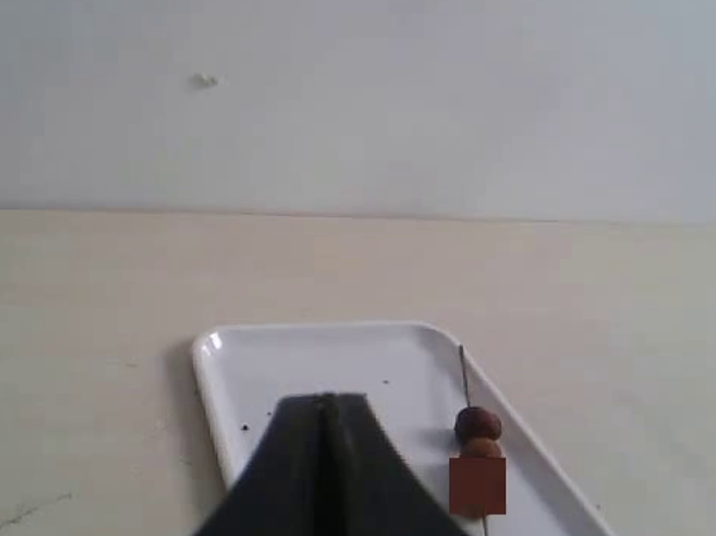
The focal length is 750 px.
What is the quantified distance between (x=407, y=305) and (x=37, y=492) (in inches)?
12.63

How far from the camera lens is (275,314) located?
1.819ft

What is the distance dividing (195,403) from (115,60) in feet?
1.007

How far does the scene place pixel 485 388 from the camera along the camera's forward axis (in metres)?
0.514

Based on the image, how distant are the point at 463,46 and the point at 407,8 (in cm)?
7.0

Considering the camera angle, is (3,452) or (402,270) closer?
(3,452)

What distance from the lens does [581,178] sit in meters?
0.831

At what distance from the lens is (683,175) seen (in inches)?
34.61

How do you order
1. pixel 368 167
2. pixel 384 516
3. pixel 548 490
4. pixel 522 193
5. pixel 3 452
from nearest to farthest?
1. pixel 384 516
2. pixel 3 452
3. pixel 548 490
4. pixel 368 167
5. pixel 522 193

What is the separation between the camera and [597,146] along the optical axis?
81.6 centimetres

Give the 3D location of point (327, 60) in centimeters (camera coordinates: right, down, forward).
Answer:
(-2.7, -18.3, 66.0)

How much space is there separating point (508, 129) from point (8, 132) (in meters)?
0.466

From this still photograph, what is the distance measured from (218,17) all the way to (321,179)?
7.15 inches

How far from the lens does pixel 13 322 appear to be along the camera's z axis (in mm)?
482

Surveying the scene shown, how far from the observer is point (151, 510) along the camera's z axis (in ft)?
1.211

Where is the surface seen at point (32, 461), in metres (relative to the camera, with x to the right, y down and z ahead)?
(-0.166, 0.099, 0.380)

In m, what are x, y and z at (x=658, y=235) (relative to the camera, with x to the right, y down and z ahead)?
(0.334, -0.037, 0.870)

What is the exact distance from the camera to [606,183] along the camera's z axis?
847 mm

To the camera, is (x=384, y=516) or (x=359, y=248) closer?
(x=384, y=516)

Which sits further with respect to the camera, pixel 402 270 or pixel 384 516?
pixel 402 270

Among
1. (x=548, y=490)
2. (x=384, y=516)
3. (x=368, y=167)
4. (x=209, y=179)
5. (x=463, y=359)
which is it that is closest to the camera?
(x=384, y=516)

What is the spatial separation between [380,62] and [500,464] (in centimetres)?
39.4

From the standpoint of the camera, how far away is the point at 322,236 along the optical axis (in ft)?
2.275
